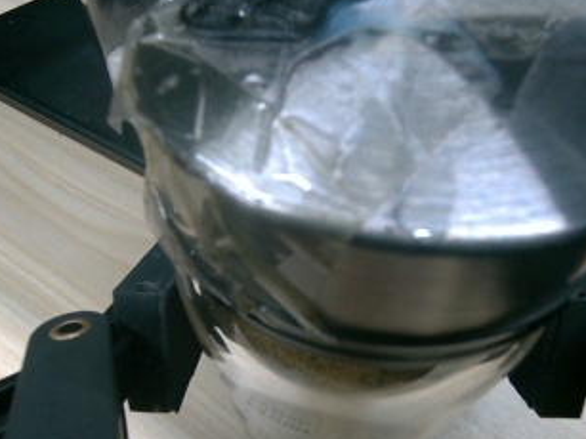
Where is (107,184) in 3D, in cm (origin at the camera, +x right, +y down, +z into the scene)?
(-12.0, -2.3, 27.1)

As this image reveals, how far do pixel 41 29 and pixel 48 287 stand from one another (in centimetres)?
23.3

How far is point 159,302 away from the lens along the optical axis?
2.86 inches

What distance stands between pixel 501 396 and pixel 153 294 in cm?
19.5

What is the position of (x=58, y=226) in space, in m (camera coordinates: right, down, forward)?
(-0.139, 0.004, 0.249)

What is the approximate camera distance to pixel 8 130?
0.967ft

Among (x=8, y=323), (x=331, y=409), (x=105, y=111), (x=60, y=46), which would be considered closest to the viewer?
(x=331, y=409)

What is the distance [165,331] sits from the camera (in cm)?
7.4

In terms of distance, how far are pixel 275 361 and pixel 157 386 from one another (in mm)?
25

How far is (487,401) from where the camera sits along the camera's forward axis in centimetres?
19.9

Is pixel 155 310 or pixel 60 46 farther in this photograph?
pixel 60 46

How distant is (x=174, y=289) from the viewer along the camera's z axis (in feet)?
0.254

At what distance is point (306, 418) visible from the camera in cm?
7.6

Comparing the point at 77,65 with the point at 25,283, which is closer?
the point at 25,283

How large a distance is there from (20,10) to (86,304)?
0.945ft

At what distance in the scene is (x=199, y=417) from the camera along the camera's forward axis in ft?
0.631

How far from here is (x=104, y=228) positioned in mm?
250
